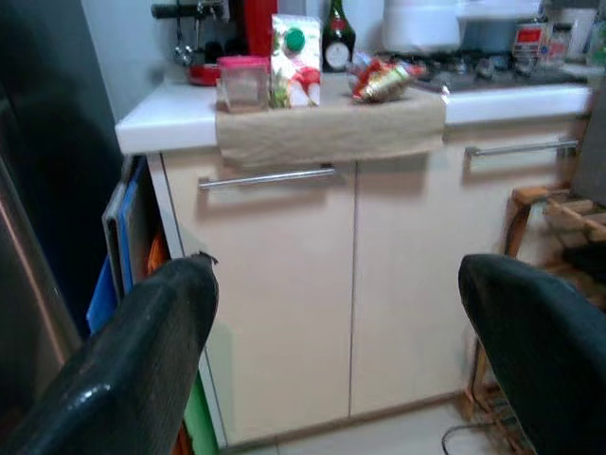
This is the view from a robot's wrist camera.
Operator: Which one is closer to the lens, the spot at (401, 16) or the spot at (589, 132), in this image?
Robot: spot at (589, 132)
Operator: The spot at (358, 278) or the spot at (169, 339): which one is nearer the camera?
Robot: spot at (169, 339)
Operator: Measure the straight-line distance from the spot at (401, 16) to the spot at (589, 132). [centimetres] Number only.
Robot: 45.1
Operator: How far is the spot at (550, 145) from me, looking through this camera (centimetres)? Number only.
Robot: 65.9
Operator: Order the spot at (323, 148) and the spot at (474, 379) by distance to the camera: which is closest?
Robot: spot at (323, 148)
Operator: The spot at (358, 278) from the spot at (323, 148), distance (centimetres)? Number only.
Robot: 27.0
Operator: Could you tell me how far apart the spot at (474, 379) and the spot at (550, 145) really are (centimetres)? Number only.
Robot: 55.5
